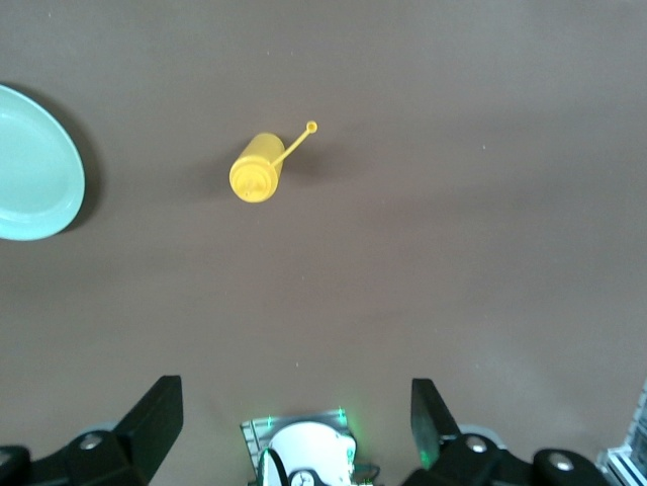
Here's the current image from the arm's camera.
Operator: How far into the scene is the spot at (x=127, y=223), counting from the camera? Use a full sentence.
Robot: In this image, the depth of the spot at (x=127, y=223) is roughly 54 centimetres.
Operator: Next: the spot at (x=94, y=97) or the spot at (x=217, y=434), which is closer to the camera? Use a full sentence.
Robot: Depth-wise, of the spot at (x=94, y=97) and the spot at (x=217, y=434), the nearer is the spot at (x=94, y=97).
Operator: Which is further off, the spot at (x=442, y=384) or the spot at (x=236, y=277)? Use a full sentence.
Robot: Looking at the spot at (x=442, y=384) and the spot at (x=236, y=277), the one further back is the spot at (x=442, y=384).
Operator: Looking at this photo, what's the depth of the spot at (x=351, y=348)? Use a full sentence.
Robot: The distance from the camera to the spot at (x=351, y=348) comes out to 66 centimetres.
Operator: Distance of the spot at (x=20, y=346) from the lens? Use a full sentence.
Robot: The photo places the spot at (x=20, y=346) at a depth of 62 centimetres.
